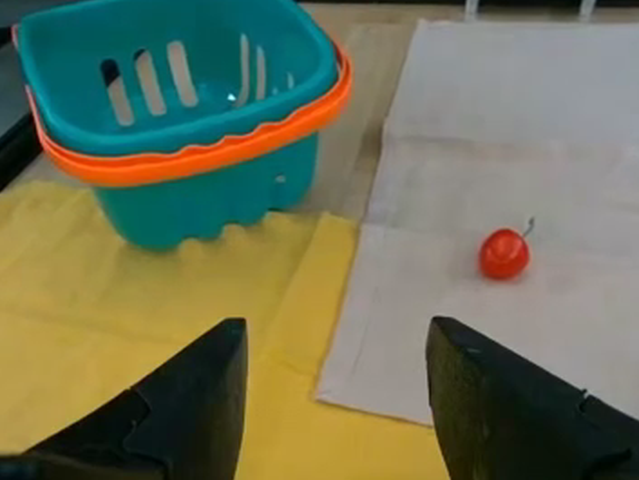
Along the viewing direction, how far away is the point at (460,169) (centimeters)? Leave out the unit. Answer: 38.4
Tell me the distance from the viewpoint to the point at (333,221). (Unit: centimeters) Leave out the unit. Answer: 34.8
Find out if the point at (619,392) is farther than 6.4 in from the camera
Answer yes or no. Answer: yes
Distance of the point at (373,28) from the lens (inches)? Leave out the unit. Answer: 22.4
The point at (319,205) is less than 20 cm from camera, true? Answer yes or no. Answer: no
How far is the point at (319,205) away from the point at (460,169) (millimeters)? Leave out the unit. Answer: 96
